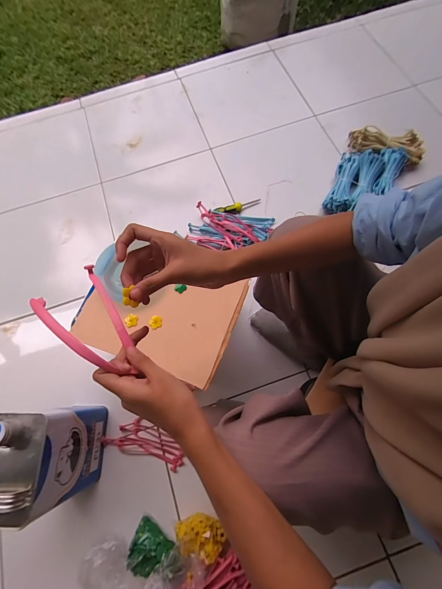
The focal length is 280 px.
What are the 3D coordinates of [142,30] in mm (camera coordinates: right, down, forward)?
(-443, -1487, 1559)

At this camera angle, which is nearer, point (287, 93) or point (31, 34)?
point (287, 93)

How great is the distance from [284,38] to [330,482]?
1383 millimetres

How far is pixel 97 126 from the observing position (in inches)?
39.56

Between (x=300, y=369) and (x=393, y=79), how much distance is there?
1364 mm

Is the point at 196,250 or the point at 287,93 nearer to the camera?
the point at 196,250

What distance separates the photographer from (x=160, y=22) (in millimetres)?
1562

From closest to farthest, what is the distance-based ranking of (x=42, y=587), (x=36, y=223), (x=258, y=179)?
1. (x=42, y=587)
2. (x=36, y=223)
3. (x=258, y=179)

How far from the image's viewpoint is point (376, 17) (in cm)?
104.9

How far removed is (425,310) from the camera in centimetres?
21.8

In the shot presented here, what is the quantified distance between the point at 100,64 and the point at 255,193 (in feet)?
3.996

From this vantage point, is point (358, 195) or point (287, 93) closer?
point (358, 195)

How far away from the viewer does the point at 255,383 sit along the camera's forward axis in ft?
2.306

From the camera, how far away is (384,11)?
3.457ft

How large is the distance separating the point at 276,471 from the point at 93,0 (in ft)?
7.860

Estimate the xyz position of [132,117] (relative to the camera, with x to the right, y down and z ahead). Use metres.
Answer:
(-0.323, -0.646, 1.013)

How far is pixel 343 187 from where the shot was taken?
797 millimetres

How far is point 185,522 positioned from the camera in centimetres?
58.6

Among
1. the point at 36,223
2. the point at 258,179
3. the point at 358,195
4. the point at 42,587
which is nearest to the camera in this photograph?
the point at 42,587

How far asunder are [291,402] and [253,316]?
36.8cm

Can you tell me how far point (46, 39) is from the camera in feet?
5.054

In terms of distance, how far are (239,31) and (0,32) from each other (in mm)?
1413

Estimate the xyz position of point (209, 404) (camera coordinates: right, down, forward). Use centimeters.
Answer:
(-2.7, 27.1, 68.2)
